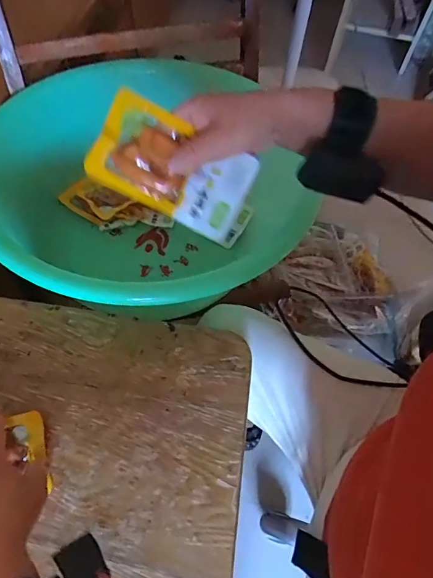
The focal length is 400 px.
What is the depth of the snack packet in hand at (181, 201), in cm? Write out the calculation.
Edge pixels: (87, 154), (242, 232)
True size: about 15.7 cm
Size in pixels = sqrt((242 - 87)^2 + (232 - 154)^2) = 174 px
Depth = focal length * true size / size in pixels = 400 * 15.7 / 174 = 36.1 cm
